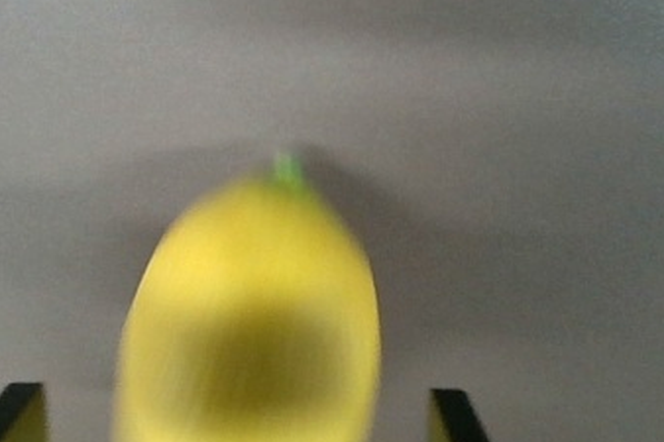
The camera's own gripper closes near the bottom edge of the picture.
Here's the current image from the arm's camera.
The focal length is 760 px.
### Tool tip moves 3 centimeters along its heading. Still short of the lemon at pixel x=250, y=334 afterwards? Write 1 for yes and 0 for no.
0

